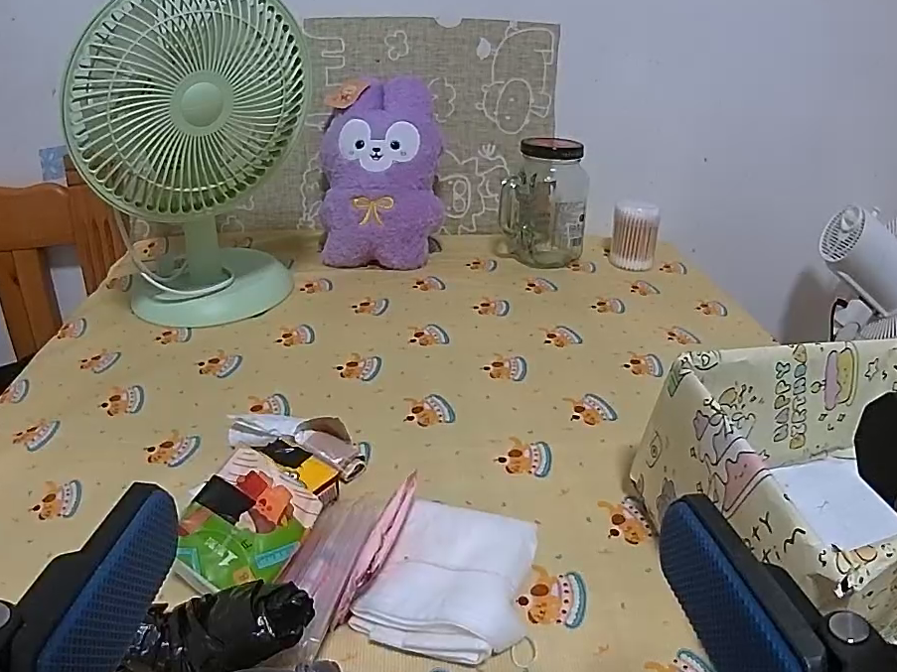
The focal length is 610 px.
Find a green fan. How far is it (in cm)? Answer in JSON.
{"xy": [186, 141], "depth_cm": 44.7}
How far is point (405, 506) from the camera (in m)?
0.31
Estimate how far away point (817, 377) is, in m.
0.32
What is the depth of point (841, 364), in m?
0.31
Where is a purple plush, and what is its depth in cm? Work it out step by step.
Position in the image: (379, 186)
Edge pixels: (322, 173), (437, 172)
Span in pixels = sqrt((437 - 322)^2 + (173 - 172)^2) = 115 px
Real span: about 13.2 cm
Depth = focal length * real span / span in pixels = 610 * 13.2 / 115 = 70.0 cm
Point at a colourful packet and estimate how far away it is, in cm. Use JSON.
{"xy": [255, 508], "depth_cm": 28.3}
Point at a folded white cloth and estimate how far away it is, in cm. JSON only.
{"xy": [449, 578], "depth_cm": 26.5}
